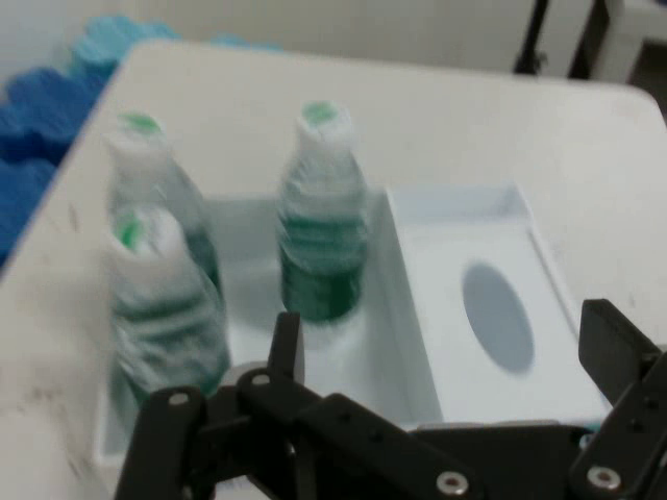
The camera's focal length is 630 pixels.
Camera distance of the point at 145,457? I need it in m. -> ~0.109 m.
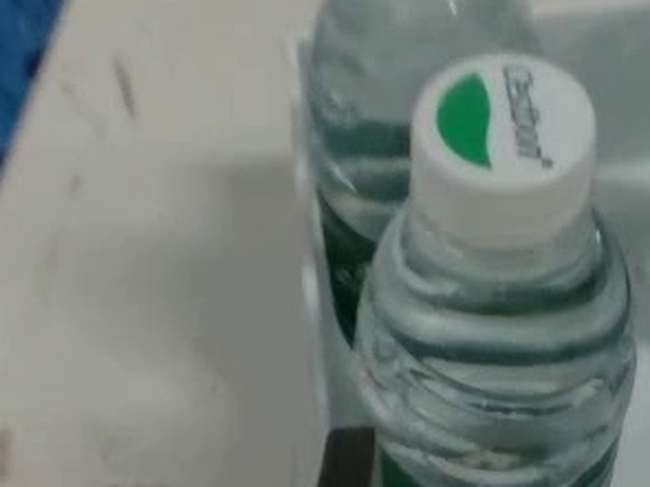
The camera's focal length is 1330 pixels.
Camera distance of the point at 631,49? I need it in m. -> ~0.425 m.
